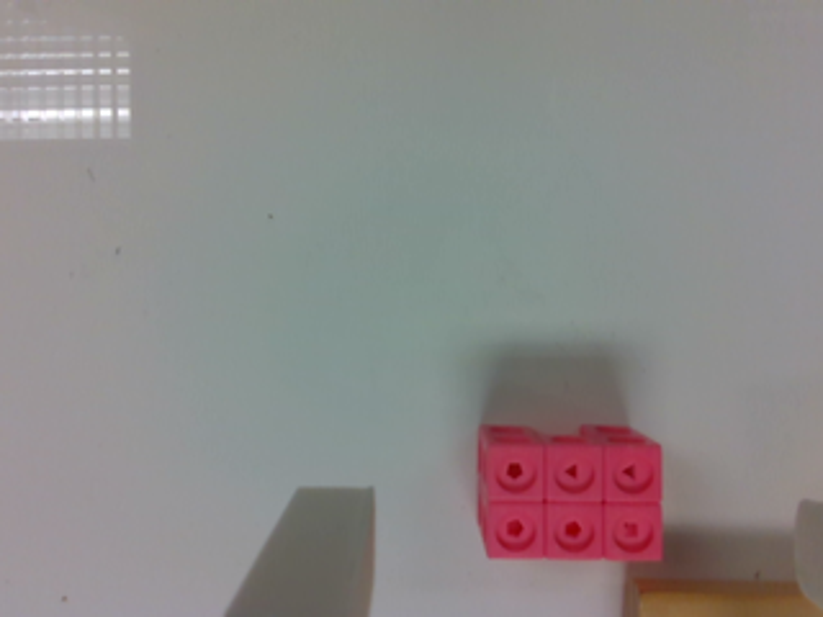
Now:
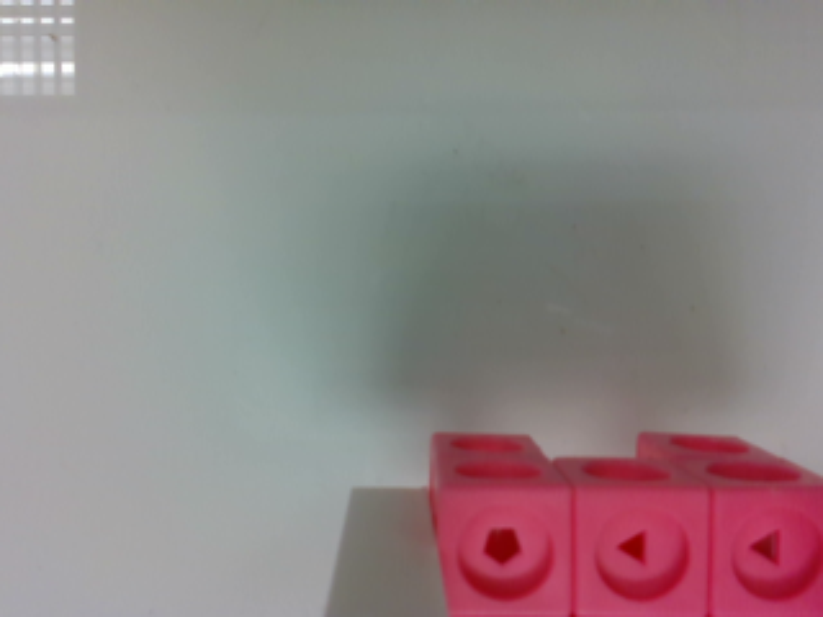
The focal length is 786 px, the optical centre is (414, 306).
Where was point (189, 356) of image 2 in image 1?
[345, 399]
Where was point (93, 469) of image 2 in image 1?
[289, 464]
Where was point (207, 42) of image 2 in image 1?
[359, 220]
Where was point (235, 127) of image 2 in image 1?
[374, 267]
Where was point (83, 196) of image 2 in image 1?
[287, 307]
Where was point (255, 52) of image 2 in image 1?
[386, 225]
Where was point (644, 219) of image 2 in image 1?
[611, 320]
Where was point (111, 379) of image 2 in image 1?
[300, 412]
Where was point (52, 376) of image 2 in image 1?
[267, 410]
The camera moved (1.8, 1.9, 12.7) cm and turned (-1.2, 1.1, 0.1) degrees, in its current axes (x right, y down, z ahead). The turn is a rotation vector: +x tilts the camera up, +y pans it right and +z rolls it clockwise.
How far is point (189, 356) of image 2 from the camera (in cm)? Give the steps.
Same point in image 1: (345, 399)
Lens distortion: small
With the camera's turn undone = (345, 399) rotated by (1.2, -1.1, -0.1) degrees = (330, 383)
Shift in x = 330 - 189 = 141 px
Pixels from centre = 330 - 414 = -84 px
Depth = (focal length × move right - pixels from centre × move ahead) / shift = (786 × 1.8 - (-84) × 12.7) / 141 = (1414.8 - (-1066.8)) / 141 = 2481.6 / 141 = 17.6 cm
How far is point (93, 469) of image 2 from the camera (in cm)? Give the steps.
Same point in image 1: (289, 464)
Lens distortion: small
With the camera's turn undone = (289, 464) rotated by (1.2, -1.1, -0.1) degrees = (274, 448)
Shift in x = 274 - 93 = 181 px
Pixels from centre = 274 - 414 = -140 px
Depth = (focal length × move right - pixels from centre × move ahead) / shift = (786 × 1.8 - (-140) × 12.7) / 181 = (1414.8 - (-1778)) / 181 = 3192.8 / 181 = 17.6 cm
